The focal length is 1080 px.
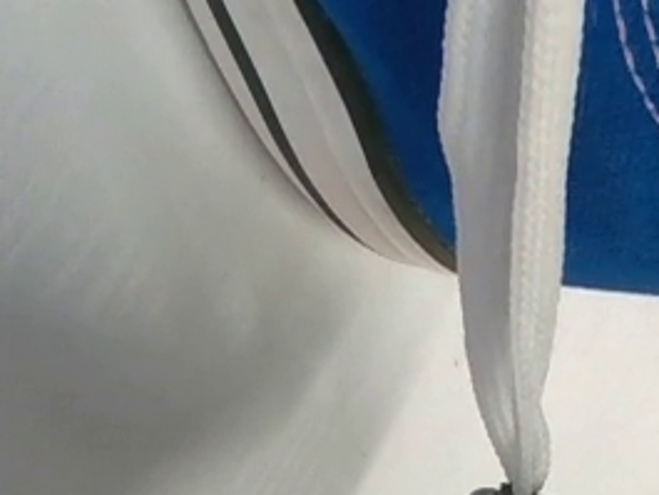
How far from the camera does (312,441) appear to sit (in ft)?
0.579

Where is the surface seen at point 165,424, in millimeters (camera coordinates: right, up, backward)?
(-22, -25, -158)

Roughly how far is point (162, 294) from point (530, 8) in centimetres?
7.2

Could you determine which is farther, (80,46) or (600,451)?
(600,451)

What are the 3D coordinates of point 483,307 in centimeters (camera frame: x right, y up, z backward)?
(1.7, -0.7, -12.0)

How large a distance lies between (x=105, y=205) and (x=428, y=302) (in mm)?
62

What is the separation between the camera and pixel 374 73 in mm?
132

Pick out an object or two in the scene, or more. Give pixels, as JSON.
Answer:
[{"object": "lace", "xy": [503, 155]}]

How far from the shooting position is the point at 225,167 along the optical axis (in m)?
0.155

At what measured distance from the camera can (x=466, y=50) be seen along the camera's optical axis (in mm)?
105

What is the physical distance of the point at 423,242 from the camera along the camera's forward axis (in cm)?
15.8

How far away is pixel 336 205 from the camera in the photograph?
6.22 inches

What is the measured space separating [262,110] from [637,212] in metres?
0.054

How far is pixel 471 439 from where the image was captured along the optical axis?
0.663 ft

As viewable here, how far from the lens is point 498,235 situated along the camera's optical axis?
11.3cm

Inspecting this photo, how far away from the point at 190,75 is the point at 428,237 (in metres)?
0.038
